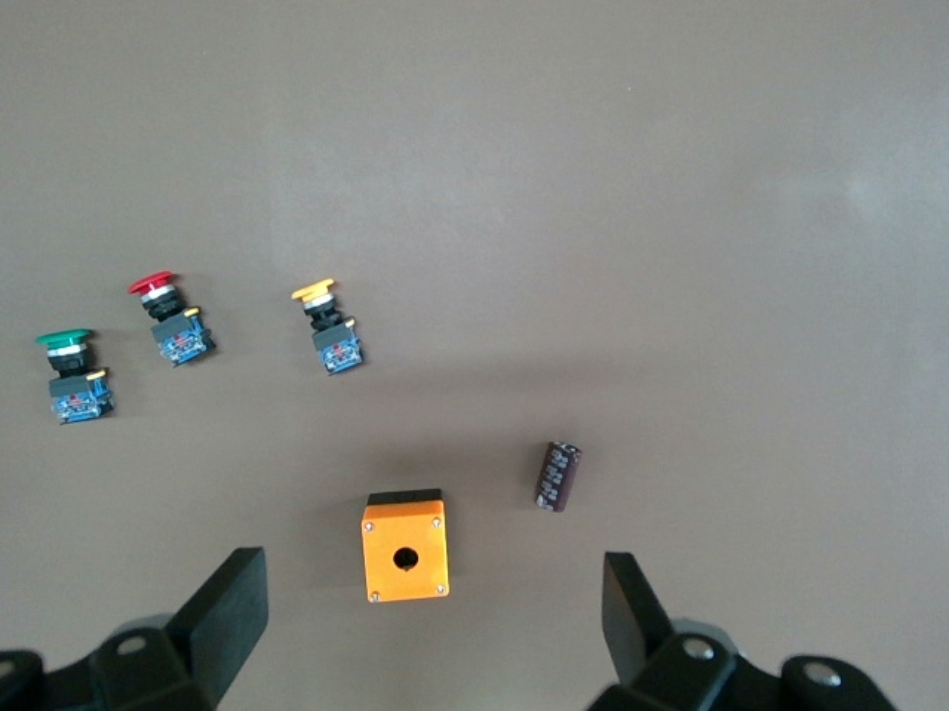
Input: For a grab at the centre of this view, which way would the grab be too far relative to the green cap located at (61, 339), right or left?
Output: right
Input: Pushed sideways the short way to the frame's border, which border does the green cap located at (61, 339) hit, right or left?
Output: left
